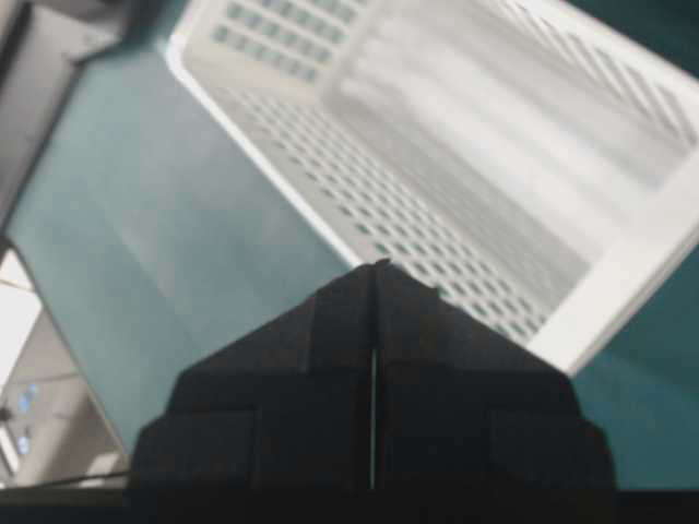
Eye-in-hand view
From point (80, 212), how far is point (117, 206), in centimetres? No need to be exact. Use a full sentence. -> The real-world distance between point (80, 212) and point (117, 206) is approximately 6 centimetres.
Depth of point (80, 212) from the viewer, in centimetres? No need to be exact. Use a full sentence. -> The estimated depth of point (80, 212) from the camera is 68 centimetres.
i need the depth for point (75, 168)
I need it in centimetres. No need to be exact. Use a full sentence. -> Point (75, 168) has a depth from the camera of 69 centimetres.
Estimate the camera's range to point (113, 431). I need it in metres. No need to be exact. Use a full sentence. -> The depth of point (113, 431) is 0.63 metres.
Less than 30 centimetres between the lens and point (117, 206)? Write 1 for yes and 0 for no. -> 0
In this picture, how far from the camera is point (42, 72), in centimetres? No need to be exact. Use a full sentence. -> The distance from the camera to point (42, 72) is 75 centimetres.
